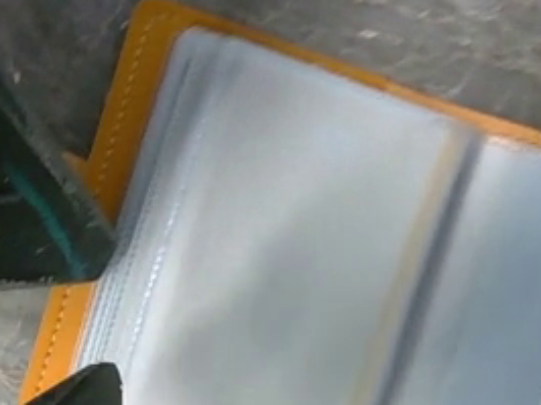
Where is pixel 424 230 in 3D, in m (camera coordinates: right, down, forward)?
(0.036, 0.007, 0.182)

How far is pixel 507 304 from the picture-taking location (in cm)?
18.2

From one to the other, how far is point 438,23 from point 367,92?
25 mm

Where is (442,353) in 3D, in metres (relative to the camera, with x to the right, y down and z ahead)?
(0.041, 0.035, 0.183)

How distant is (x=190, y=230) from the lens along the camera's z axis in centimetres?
18.2

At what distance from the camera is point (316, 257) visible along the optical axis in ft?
0.60

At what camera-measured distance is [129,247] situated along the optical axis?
0.18 m

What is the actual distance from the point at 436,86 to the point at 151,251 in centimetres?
7.6

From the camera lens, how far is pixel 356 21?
0.619ft

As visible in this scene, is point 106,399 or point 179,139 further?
point 179,139

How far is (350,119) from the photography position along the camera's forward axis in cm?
18.2

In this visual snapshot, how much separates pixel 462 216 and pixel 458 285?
1.6cm

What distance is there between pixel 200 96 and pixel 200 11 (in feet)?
0.07

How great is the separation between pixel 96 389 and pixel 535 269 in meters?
0.10

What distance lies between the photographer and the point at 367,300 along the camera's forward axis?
0.18 meters

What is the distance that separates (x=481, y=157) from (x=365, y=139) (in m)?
0.03

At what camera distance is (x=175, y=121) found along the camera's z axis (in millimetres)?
183

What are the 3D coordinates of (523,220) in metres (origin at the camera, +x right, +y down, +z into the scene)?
(0.059, 0.004, 0.182)

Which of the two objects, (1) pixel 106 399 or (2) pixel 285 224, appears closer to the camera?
(1) pixel 106 399

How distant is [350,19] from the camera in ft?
0.62
